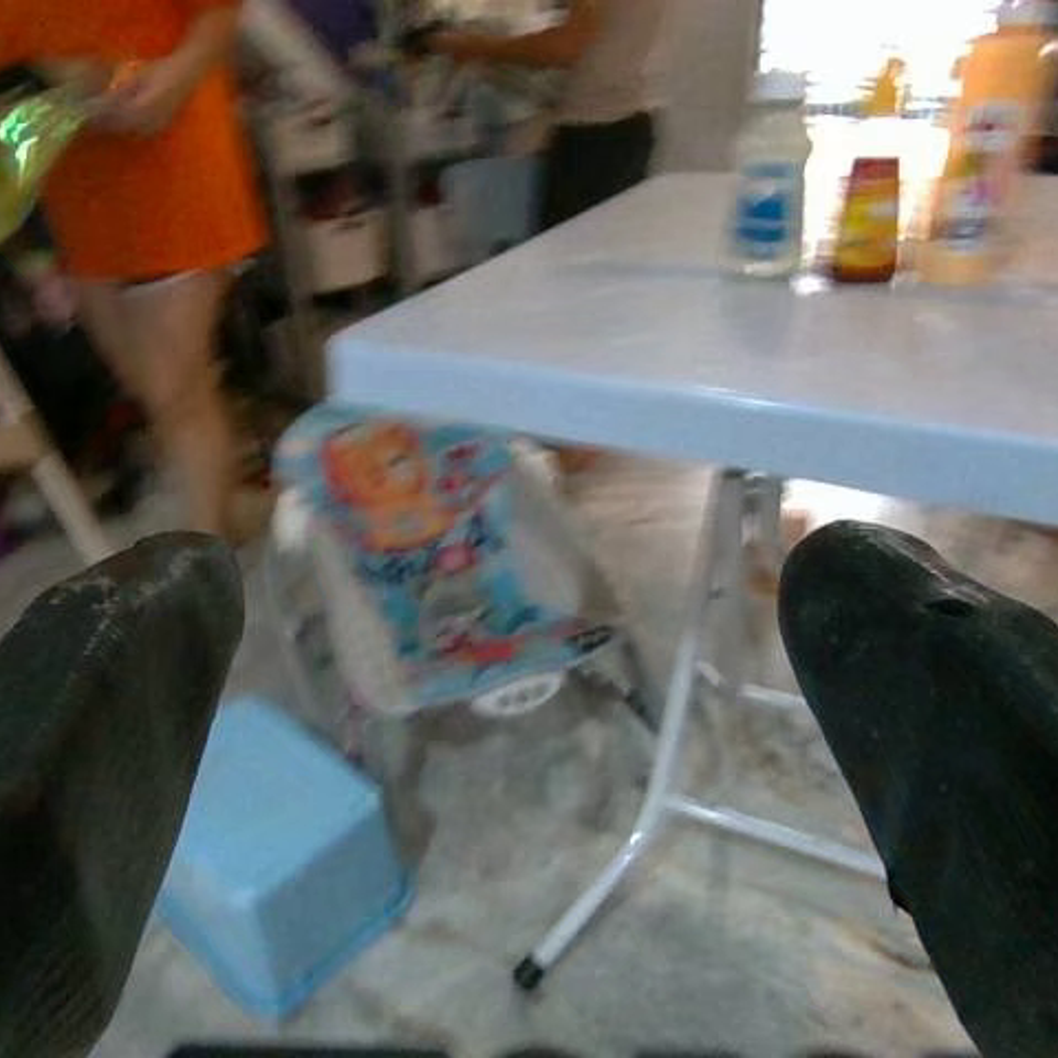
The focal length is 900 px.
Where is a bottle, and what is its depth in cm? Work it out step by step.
Location: (774, 144)
Edges: (737, 171), (803, 176)
Size in the image = √((803 - 737)² + (176 - 171)²) = 66 px
Actual size ≈ 4.5 cm
Distance = focal length · actual size / size in the image = 900 · 4.5 / 66 = 61.4 cm
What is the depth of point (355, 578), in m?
1.209
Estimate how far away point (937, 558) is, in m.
0.089
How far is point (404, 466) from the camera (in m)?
1.365
